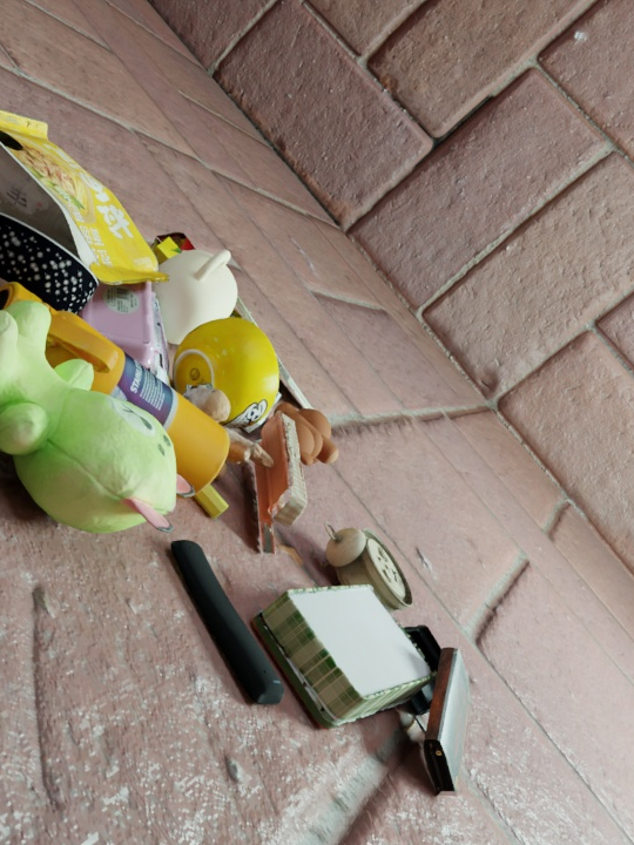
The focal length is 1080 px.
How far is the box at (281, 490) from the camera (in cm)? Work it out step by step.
Edges: (265, 423), (273, 552)
True size ≈ 12.9 cm
Size in the image = √((273 - 265)² + (552 - 423)²) = 129 px
Depth = focal length · true size / size in the image = 1080 · 12.9 / 129 = 108.0 cm
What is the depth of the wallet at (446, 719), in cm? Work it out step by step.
Edges: (455, 648), (437, 791)
True size ≈ 13.2 cm
Size in the image = √((455 - 437)² + (791 - 648)²) = 144 px
Depth = focal length · true size / size in the image = 1080 · 13.2 / 144 = 99.0 cm
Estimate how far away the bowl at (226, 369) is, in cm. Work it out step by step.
Edges: (231, 316), (231, 428)
True size ≈ 11.5 cm
Size in the image = 428 - 316 = 112 px
Depth = focal length · true size / size in the image = 1080 · 11.5 / 112 = 110.9 cm
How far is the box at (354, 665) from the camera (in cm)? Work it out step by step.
Edges: (293, 588), (372, 715)
True size ≈ 13.3 cm
Size in the image = √((372 - 293)² + (715 - 588)²) = 150 px
Depth = focal length · true size / size in the image = 1080 · 13.3 / 150 = 95.8 cm
